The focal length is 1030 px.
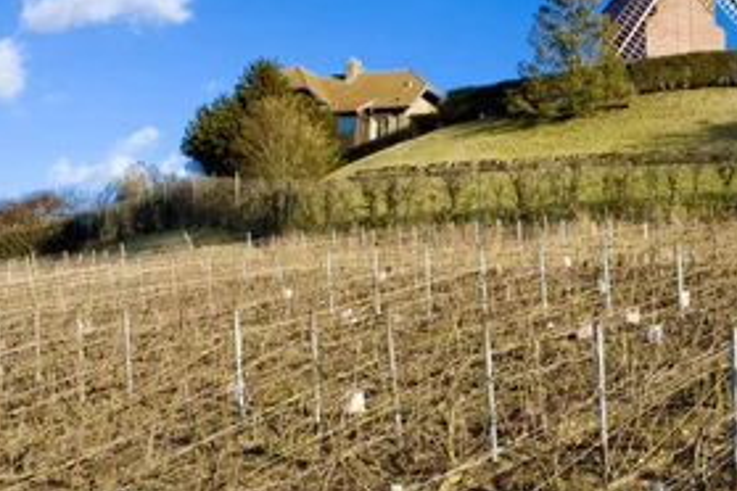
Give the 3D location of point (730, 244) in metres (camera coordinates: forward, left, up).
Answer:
(14.60, -5.28, 0.03)

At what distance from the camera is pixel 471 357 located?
850 cm

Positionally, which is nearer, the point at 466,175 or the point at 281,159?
the point at 466,175

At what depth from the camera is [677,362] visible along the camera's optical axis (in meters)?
7.75

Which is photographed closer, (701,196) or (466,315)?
(466,315)

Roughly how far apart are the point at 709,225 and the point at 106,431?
40.9 ft

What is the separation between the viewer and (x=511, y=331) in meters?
10.6

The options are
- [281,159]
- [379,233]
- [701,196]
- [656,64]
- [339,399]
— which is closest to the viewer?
[339,399]

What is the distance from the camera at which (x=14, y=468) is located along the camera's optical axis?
26.6ft

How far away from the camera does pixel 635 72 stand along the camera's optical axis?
36.8 m

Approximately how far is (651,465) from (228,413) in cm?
408

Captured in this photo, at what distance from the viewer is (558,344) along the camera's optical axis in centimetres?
953

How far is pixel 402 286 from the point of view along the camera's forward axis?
47.1 ft

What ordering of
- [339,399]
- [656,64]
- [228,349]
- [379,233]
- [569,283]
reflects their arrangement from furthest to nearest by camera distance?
1. [656,64]
2. [379,233]
3. [569,283]
4. [228,349]
5. [339,399]

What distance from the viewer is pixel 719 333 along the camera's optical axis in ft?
29.2

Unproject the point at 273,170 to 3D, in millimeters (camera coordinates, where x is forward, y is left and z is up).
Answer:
(30944, 2735, 2195)

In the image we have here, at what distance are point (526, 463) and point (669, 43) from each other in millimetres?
36447

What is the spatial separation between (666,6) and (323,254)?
2485 cm

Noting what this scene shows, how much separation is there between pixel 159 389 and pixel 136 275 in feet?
34.9

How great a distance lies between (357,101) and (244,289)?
32977 millimetres

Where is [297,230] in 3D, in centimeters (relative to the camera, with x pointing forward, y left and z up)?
(2574, 171, 35)

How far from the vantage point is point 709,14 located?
4059cm

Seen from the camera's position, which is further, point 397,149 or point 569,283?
point 397,149
